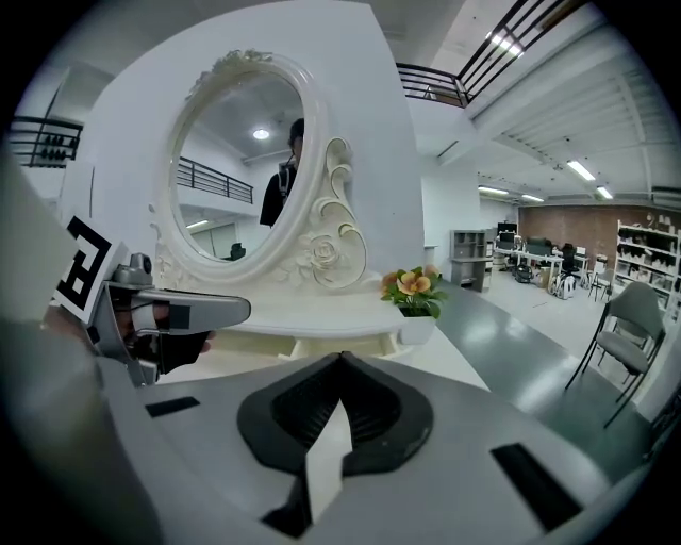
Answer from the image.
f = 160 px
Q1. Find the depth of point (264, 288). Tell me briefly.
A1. 0.35 m.

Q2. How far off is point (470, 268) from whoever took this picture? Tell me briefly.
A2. Maybe 2.86 m.

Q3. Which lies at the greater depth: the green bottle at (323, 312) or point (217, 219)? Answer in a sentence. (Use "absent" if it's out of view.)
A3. absent

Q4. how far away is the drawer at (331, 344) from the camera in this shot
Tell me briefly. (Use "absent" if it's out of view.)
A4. Approximately 0.24 m.

